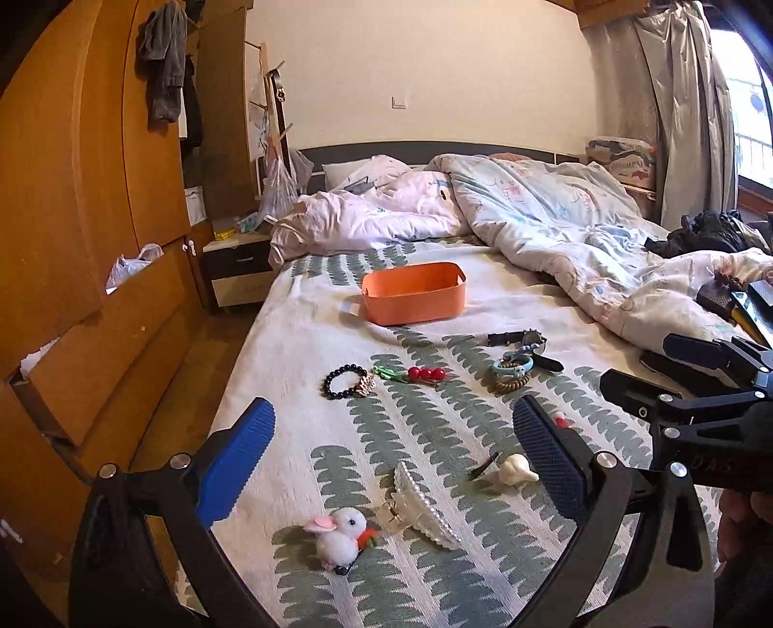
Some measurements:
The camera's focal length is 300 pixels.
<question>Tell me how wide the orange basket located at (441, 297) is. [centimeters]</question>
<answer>18.5 cm.</answer>
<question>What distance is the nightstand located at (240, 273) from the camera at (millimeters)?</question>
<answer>1459 mm.</answer>
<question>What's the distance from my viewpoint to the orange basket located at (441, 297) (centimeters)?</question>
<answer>52.9 cm.</answer>
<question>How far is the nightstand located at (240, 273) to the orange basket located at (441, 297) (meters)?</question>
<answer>1.302 m.</answer>
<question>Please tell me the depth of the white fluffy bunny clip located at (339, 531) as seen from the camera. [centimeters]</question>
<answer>19.7 cm.</answer>
